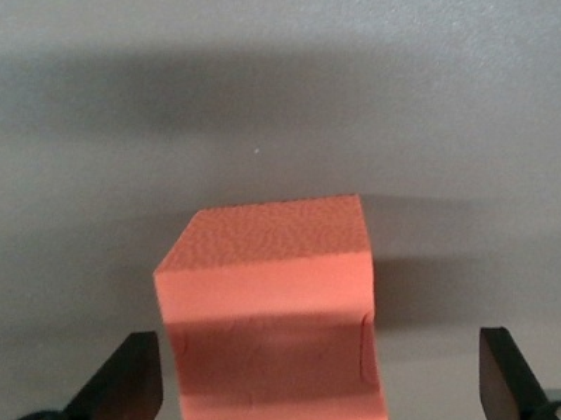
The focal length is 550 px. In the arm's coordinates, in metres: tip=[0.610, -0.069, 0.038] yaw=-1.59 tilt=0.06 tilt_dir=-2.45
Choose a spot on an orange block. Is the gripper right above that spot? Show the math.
Orange block: pixel (273, 350)
Where the gripper would land: (322, 346)
Error right in the picture ≈ -0.012 m
Error up in the picture ≈ 0.011 m
Picture right, in the arm's axes = (cos(yaw), sin(yaw)) = (cos(-1.59), sin(-1.59)) = (-0.019, -1.000)
Picture up, in the arm's axes = (-sin(yaw), cos(yaw)) = (1.000, -0.019)
Move = error right · picture right + error up · picture up = -0.012 · (-0.019, -1.000) + 0.011 · (1.000, -0.019) = (0.011, 0.012) m
New position = tip + move = (0.610, -0.069) + (0.011, 0.012) = (0.621, -0.057) m
Length of the move = √(0.011² + 0.012²) = 0.016 m
Lined up (within 0.02 m)? 0.016 < 0.02, so yes
